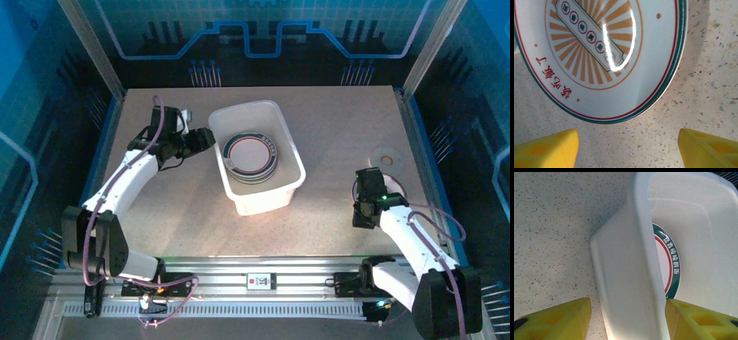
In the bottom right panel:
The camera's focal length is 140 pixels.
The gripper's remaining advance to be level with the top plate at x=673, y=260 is 0.200 m.
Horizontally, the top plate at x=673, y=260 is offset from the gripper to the right.
